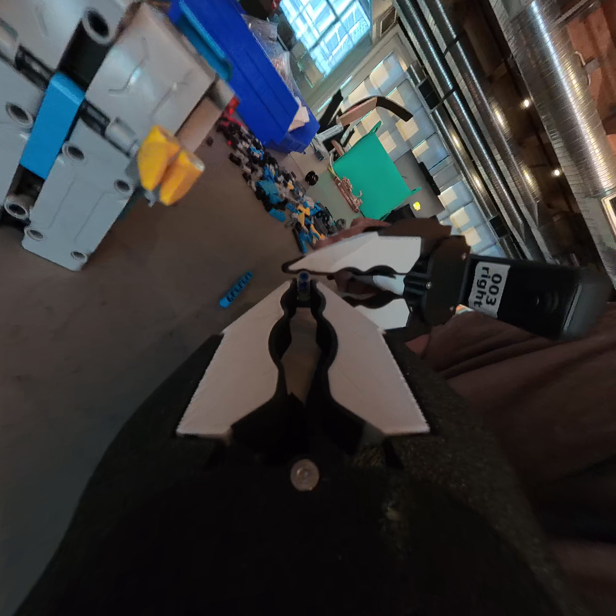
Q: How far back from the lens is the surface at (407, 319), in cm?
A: I'd estimate 20.2 cm.
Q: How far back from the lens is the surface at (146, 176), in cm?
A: I'd estimate 6.5 cm.
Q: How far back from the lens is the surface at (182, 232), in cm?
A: I'd estimate 21.3 cm.
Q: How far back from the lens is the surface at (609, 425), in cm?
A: I'd estimate 24.9 cm.
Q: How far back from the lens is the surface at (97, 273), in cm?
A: I'd estimate 14.2 cm.
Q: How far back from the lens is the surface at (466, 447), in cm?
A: I'd estimate 6.0 cm.
